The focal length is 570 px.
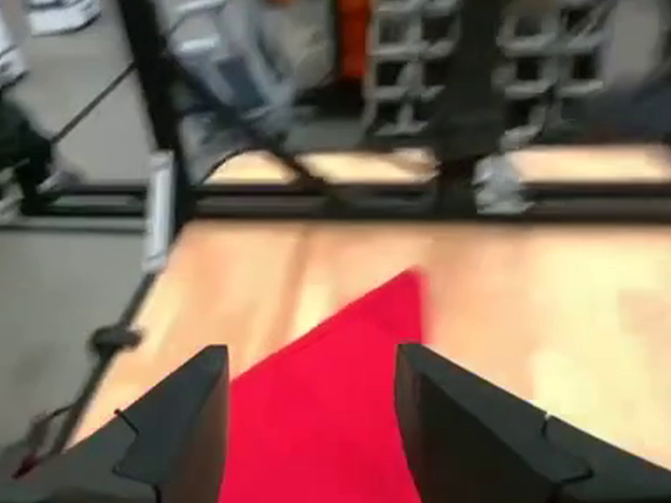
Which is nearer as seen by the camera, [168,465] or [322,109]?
[168,465]

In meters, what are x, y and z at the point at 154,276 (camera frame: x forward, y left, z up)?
(0.687, 0.229, -0.032)

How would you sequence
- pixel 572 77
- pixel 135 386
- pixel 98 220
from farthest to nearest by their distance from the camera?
pixel 572 77, pixel 98 220, pixel 135 386

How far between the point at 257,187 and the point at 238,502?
1.525 ft

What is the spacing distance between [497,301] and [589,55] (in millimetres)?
1867

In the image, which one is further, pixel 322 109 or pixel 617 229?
pixel 322 109

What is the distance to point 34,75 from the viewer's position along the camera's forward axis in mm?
3910

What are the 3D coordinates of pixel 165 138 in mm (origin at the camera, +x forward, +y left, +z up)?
(700, 218, 144)

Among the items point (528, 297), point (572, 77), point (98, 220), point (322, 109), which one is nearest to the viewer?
point (528, 297)

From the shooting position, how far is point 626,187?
74.5cm

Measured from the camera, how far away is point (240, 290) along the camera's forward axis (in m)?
0.657

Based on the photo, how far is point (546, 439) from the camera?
70mm

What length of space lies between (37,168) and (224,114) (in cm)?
31.9

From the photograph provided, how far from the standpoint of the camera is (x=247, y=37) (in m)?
2.310

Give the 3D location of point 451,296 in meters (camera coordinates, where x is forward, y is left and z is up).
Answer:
(0.636, -0.123, -0.049)

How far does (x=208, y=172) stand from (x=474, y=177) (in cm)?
37.9

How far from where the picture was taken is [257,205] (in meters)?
0.774

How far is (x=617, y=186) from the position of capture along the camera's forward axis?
749mm

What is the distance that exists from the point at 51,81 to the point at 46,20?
1291mm

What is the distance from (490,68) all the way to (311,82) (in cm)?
227.5

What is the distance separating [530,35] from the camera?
2147 mm

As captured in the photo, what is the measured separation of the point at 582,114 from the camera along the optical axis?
0.965ft

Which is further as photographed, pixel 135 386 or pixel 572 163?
pixel 572 163
